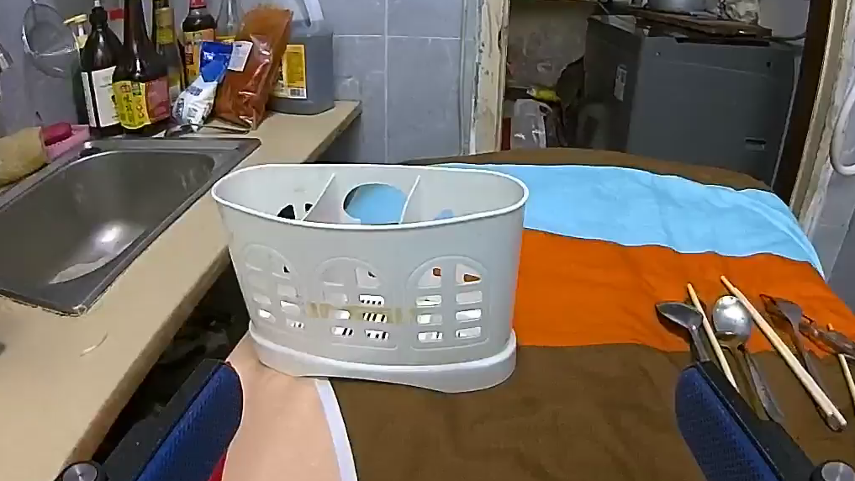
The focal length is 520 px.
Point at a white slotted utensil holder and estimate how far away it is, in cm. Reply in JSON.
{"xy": [372, 272], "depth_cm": 27.8}
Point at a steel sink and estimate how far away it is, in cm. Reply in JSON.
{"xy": [91, 211], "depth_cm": 69.2}
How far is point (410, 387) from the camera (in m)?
0.321
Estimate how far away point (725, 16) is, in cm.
139.8
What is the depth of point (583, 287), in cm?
42.6
